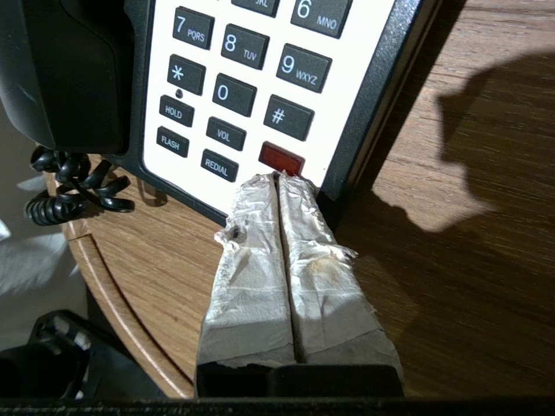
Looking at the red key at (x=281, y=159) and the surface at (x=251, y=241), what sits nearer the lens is the surface at (x=251, y=241).
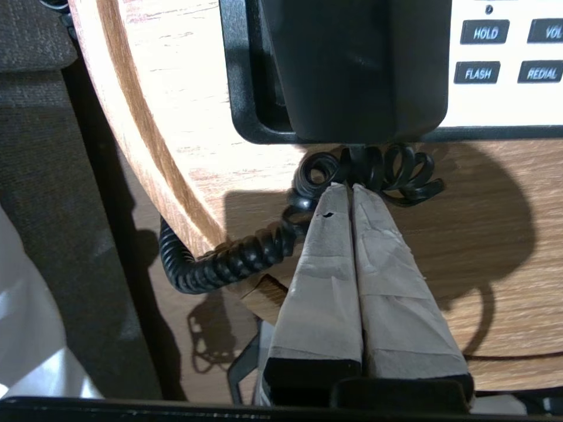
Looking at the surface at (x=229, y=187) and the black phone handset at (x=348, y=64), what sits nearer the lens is the black phone handset at (x=348, y=64).
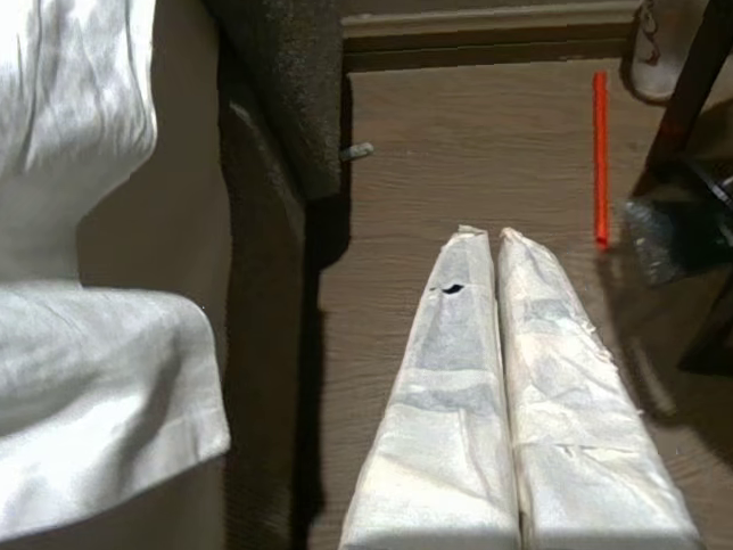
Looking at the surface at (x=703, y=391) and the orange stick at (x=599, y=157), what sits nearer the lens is the surface at (x=703, y=391).
